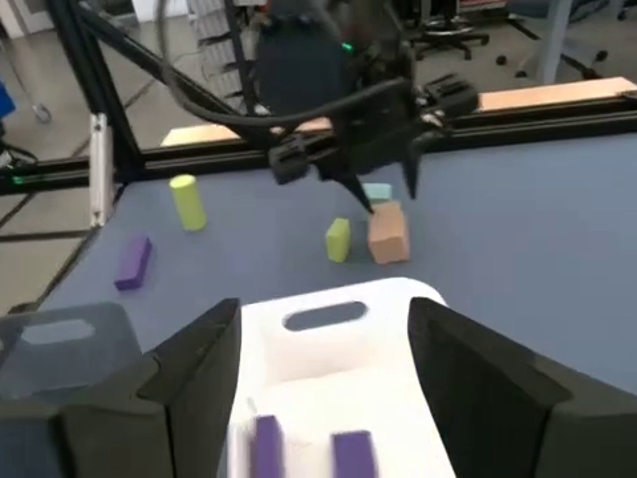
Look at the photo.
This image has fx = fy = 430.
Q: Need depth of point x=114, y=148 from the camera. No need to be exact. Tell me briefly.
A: 568 mm, roughly.
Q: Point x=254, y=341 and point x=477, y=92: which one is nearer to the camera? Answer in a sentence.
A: It's point x=254, y=341.
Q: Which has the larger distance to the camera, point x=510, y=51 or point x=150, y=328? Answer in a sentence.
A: Point x=510, y=51 is deeper.
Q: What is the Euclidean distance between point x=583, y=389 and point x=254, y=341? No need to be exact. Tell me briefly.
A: ~231 mm
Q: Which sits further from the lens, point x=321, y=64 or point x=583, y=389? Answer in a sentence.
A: Point x=321, y=64 sits farther back.
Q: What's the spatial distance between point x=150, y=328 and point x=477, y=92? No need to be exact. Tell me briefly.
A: Looks like 339 mm.
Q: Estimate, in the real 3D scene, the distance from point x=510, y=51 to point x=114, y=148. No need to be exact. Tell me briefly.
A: roughly 3517 mm
